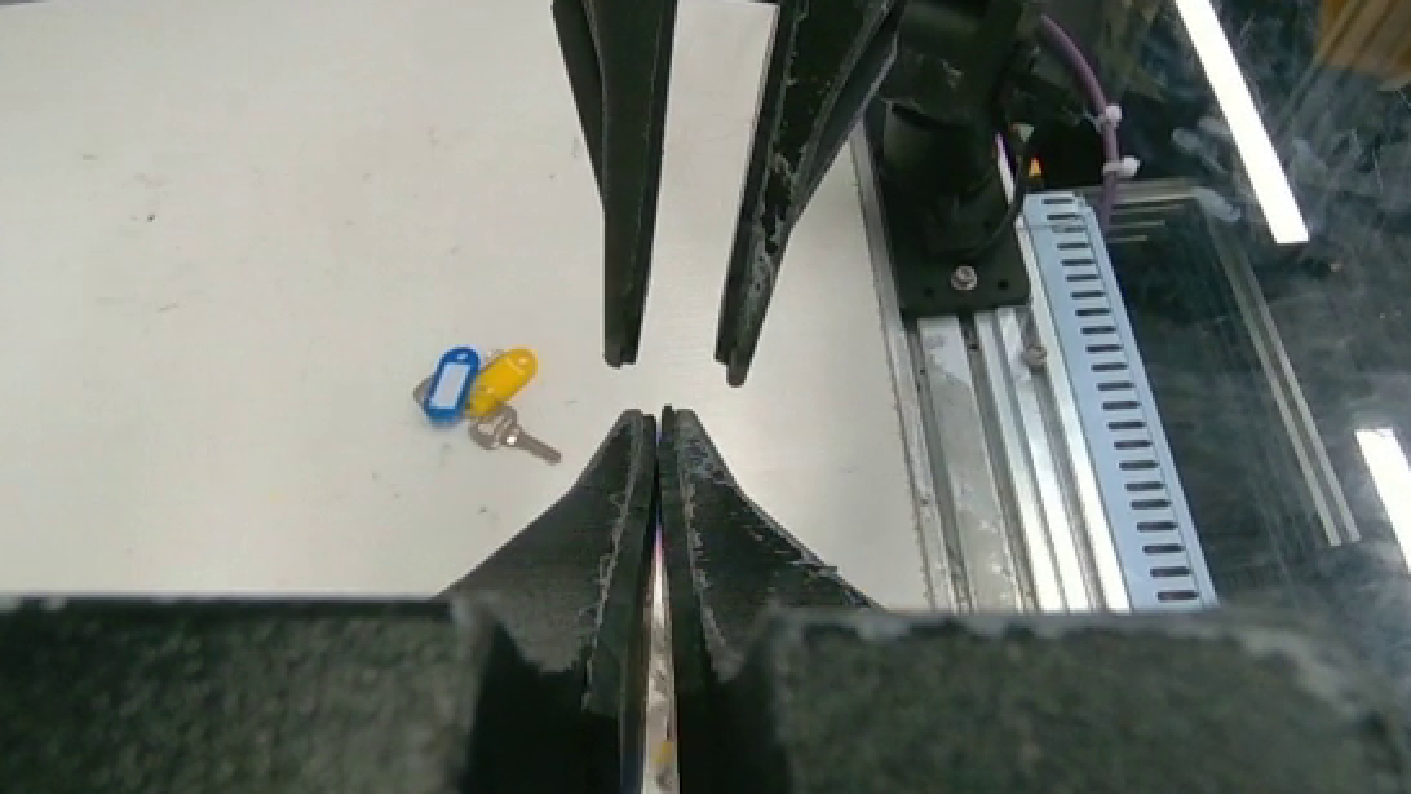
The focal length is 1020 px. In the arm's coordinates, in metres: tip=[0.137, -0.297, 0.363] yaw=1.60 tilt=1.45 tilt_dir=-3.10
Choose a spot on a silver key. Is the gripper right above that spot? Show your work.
Silver key: at (497, 428)
Where the gripper would land: (765, 780)
Offset right in the picture ≈ -0.133 m
Offset up in the picture ≈ 0.170 m
Picture right, in the arm's axes = (cos(yaw), sin(yaw)) = (cos(1.60), sin(1.60)) = (-0.029, 1.000)
Picture up, in the arm's axes = (-sin(yaw), cos(yaw)) = (-1.000, -0.029)
Move = offset right × picture right + offset up × picture up = -0.133 × (-0.029, 1.000) + 0.170 × (-1.000, -0.029) = (-0.166, -0.138) m
Goal = tip + move = (0.137, -0.297) + (-0.166, -0.138) = (-0.029, -0.435) m
Distance to move = √((-0.166)² + (-0.138)²) = 0.216 m
Lined up (within 0.02 m)? 0.216 ≥ 0.02, so no
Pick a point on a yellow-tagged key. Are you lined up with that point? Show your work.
Yellow-tagged key: at (502, 376)
Where the gripper would land: (765, 780)
Offset right in the picture ≈ -0.132 m
Offset up in the picture ≈ 0.199 m
Picture right, in the arm's axes = (cos(yaw), sin(yaw)) = (cos(1.60), sin(1.60)) = (-0.029, 1.000)
Picture up, in the arm's axes = (-sin(yaw), cos(yaw)) = (-1.000, -0.029)
Move = offset right × picture right + offset up × picture up = -0.132 × (-0.029, 1.000) + 0.199 × (-1.000, -0.029) = (-0.195, -0.138) m
Goal = tip + move = (0.137, -0.297) + (-0.195, -0.138) = (-0.058, -0.435) m
Distance to move = √((-0.195)² + (-0.138)²) = 0.239 m
Lined up (within 0.02 m)? 0.239 ≥ 0.02, so no
